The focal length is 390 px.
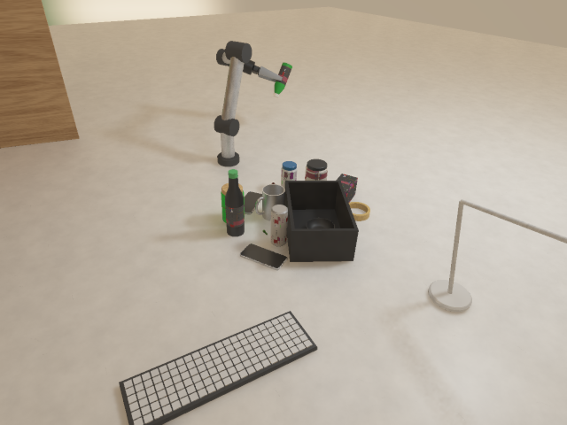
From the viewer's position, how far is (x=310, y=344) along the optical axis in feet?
3.108

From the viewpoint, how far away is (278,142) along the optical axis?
1960mm

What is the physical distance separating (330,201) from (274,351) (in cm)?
66.6

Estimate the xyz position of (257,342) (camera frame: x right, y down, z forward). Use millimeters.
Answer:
(-63, 314, 952)

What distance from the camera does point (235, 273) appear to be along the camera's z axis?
1171 mm

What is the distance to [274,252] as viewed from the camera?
124.2 cm

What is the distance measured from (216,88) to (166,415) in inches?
88.78

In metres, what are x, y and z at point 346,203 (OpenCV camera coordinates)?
(0.208, -0.030, 1.290)

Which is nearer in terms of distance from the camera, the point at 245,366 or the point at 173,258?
the point at 245,366

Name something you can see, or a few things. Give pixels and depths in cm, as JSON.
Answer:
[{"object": "keyboard", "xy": [213, 370], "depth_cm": 88.2}, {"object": "phone", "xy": [263, 257], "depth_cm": 122.3}, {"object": "bottle", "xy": [234, 206], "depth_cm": 124.9}]

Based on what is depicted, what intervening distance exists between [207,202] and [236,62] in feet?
1.894

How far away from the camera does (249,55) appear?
1591 mm

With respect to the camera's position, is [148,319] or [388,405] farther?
[148,319]

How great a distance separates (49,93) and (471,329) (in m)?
1.909

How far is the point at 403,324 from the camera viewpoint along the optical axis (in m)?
1.030

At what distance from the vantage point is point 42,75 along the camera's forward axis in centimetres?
172.4

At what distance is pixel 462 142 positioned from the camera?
80.08 inches

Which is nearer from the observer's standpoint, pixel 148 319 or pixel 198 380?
pixel 198 380
